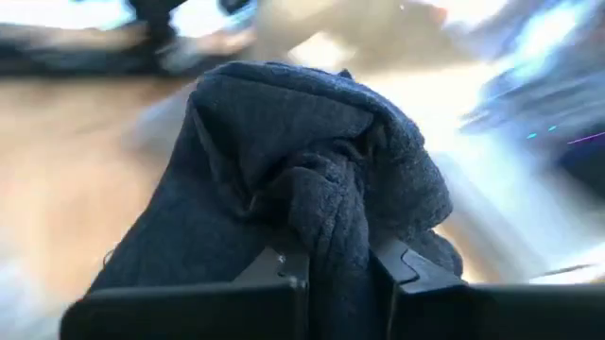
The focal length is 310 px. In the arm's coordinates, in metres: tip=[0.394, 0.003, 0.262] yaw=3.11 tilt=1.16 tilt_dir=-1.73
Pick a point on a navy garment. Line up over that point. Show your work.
Navy garment: pixel (326, 222)
Going straight down, the gripper lands at: (338, 222)
Error right in the picture ≈ -0.011 m
Error up in the picture ≈ -0.016 m
Picture right, in the arm's axes = (cos(yaw), sin(yaw)) = (cos(3.11), sin(3.11)) = (-1.000, 0.032)
Picture up, in the arm's axes = (-sin(yaw), cos(yaw)) = (-0.032, -1.000)
Move = error right × picture right + error up × picture up = -0.011 × (-1.000, 0.032) + (-0.016) × (-0.032, -1.000) = (0.012, 0.016) m
Goal = tip + move = (0.394, 0.003) + (0.012, 0.016) = (0.406, 0.019) m
Distance to move = √(0.012² + 0.016²) = 0.02000 m
Lined up already (within 0.02 m)? 0.02000 ≥ 0.02, so no
